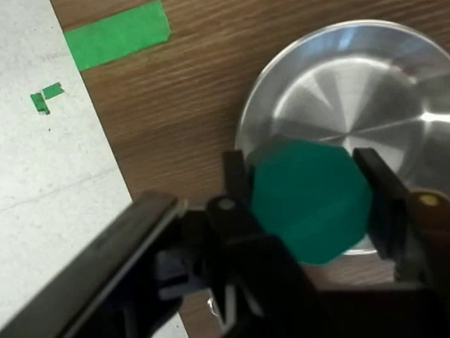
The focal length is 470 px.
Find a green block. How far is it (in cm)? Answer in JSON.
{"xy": [311, 203], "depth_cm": 15.5}
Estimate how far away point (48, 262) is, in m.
1.116
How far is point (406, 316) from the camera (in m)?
0.089
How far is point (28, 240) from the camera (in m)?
1.099
